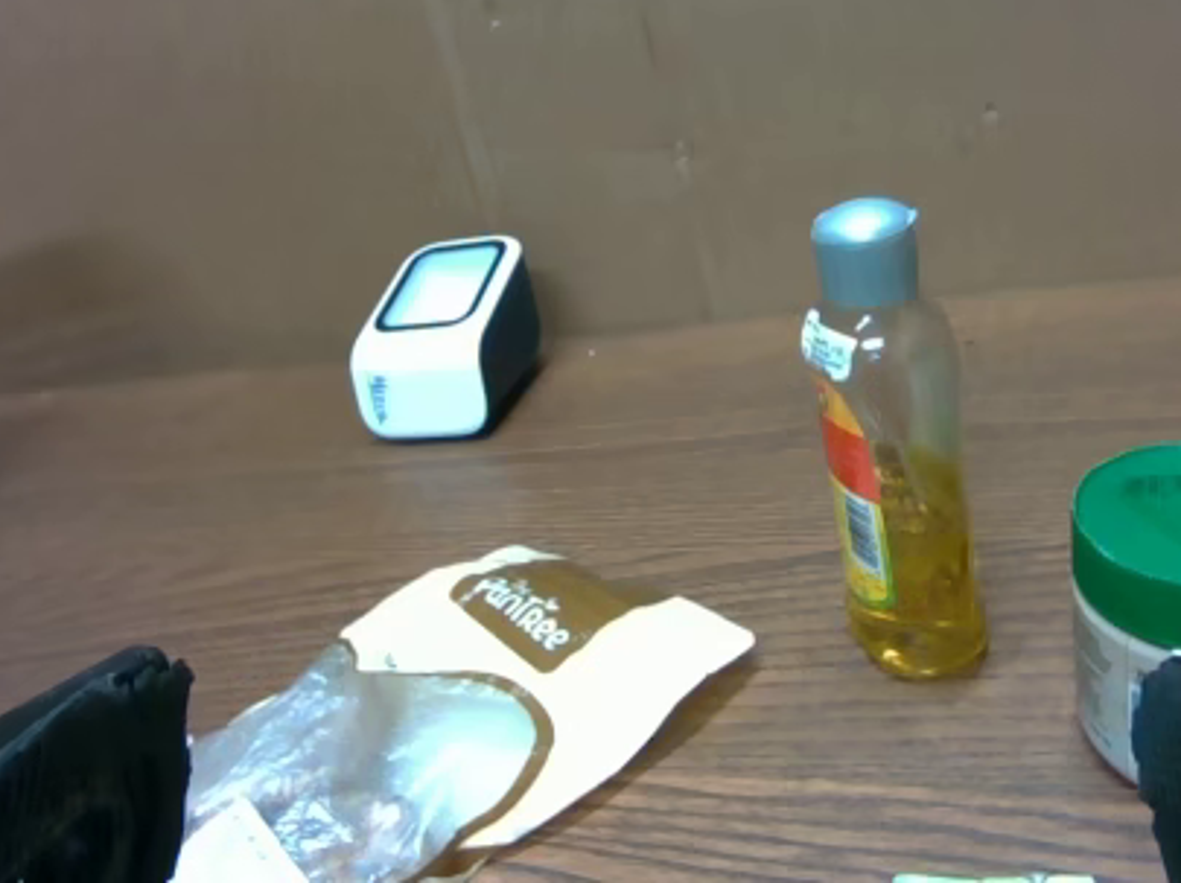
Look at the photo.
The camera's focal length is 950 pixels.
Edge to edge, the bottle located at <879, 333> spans 4 cm.
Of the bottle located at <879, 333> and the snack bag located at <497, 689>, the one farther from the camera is the snack bag.
